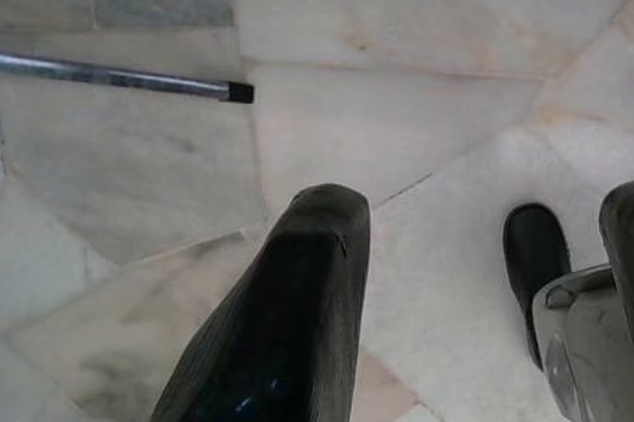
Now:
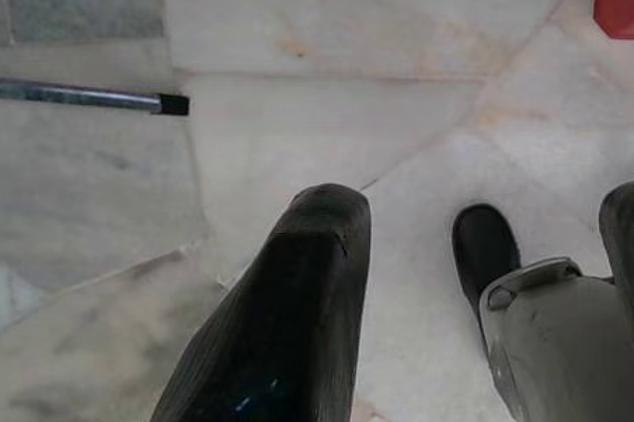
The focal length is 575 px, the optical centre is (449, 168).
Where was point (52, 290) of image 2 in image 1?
[122, 263]
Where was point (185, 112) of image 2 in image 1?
[250, 100]
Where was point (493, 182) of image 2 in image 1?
[546, 182]
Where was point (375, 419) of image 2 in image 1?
[418, 407]
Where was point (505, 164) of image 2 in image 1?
[560, 165]
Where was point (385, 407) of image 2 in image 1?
[428, 396]
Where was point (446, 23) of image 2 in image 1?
[508, 21]
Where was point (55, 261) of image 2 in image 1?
[125, 236]
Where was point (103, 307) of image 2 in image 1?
[167, 282]
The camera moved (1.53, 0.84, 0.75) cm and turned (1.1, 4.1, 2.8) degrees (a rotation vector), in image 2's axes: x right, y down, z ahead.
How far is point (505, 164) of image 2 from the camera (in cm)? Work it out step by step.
Same point in image 1: (560, 165)
Lens distortion: small
Corrected for the turn = (560, 165) rotated by (-1.1, -4.1, -2.8) degrees = (518, 172)
Parallax in x = 518 − 505 = 13 px
Pixels from centre = 518 − 449 = 69 px
Depth = (focal length × move right − pixels from centre × move ahead) ÷ parallax = (575 × 1.53 − 69 × 0.75) ÷ 13 = (879.75 − 51.75) ÷ 13 = 828 ÷ 13 = 63.7 cm
